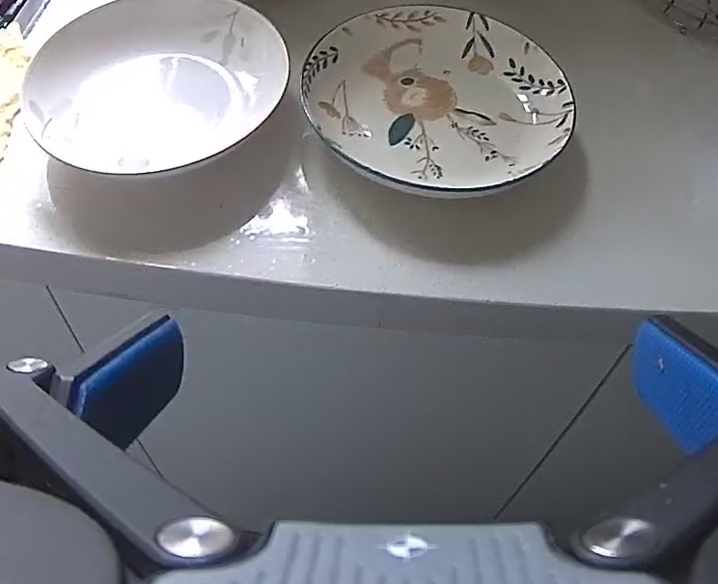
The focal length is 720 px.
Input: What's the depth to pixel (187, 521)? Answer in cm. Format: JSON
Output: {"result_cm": 6.7}
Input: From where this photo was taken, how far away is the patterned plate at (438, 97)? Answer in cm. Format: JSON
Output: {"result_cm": 48.8}
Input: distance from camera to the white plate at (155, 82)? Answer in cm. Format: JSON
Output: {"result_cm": 49.4}
